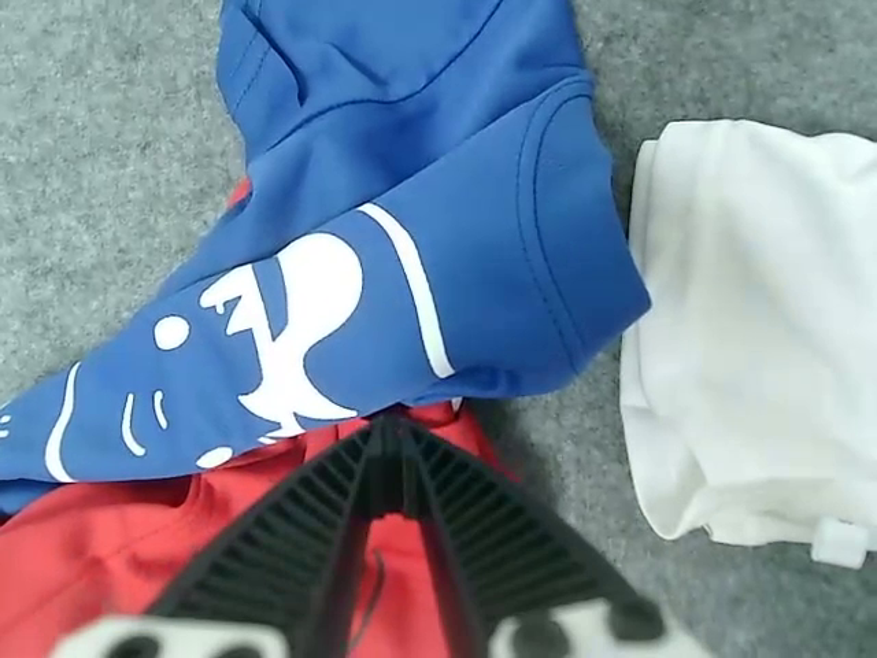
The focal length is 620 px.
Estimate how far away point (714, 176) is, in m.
0.19
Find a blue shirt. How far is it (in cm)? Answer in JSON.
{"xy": [413, 206], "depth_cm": 17.2}
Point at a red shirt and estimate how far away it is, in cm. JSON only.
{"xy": [111, 562], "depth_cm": 18.1}
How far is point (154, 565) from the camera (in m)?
0.18
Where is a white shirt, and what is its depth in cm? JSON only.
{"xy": [754, 344], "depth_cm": 18.7}
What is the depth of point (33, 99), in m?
0.24
